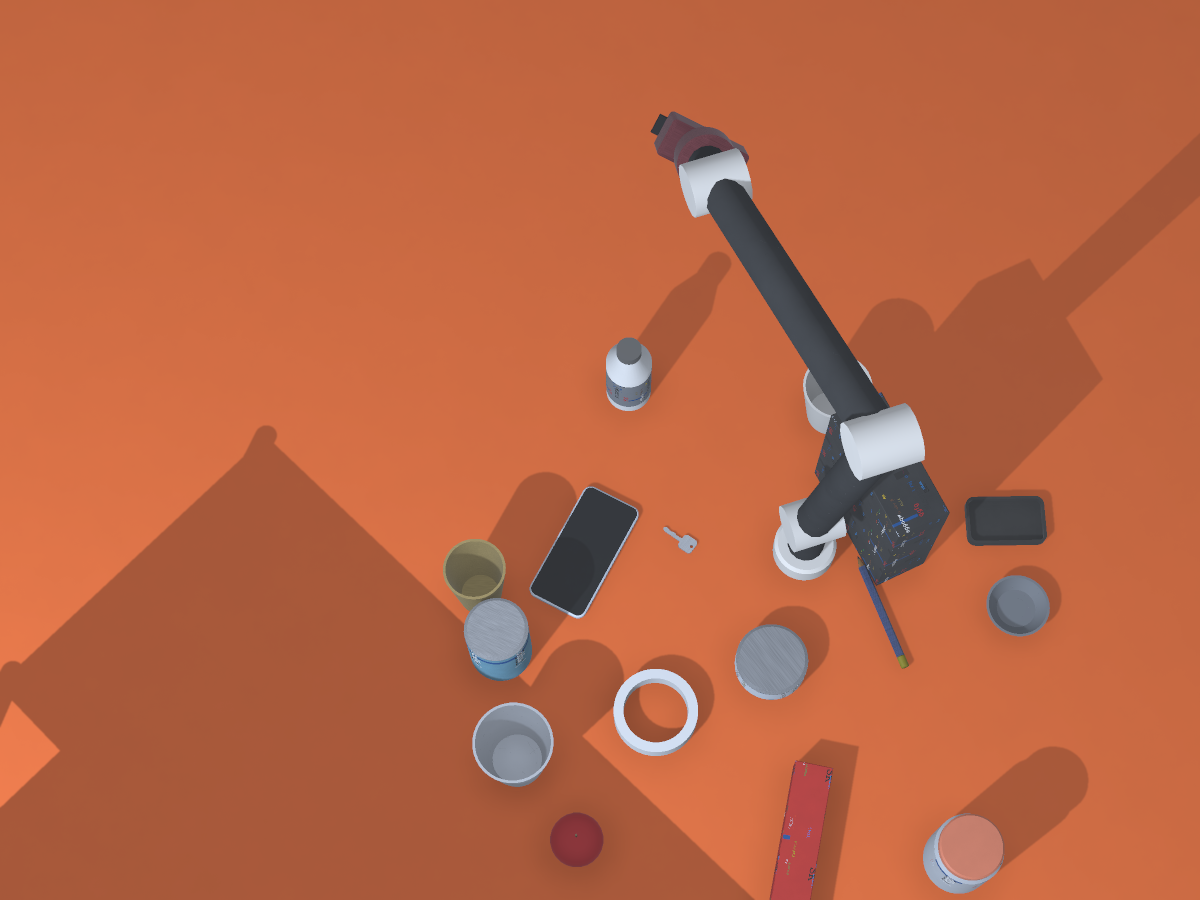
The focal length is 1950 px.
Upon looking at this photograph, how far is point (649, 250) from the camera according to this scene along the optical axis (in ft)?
8.23

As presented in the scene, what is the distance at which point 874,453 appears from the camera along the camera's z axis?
1784mm

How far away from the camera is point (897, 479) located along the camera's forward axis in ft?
7.18

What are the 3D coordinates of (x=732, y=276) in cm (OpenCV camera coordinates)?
(16.9, -22.2, 249.5)

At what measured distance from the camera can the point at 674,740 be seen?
2271mm

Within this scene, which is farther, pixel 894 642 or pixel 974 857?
pixel 894 642

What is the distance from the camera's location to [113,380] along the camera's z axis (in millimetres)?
2455

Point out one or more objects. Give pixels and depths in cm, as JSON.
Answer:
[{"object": "tray", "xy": [1005, 520], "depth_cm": 237.9}, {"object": "cup", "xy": [474, 572], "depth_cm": 235.1}]

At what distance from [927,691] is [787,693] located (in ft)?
0.55

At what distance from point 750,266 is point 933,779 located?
700 mm

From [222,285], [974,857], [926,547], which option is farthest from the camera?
[222,285]

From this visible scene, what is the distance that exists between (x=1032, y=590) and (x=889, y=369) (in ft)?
1.08

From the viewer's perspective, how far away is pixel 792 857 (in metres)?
2.21

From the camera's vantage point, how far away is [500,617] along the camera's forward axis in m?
2.23

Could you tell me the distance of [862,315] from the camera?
247.5 cm

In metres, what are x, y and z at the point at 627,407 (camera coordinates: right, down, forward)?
(0.034, -0.053, 2.423)

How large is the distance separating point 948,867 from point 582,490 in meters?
0.63

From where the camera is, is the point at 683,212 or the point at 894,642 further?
the point at 683,212
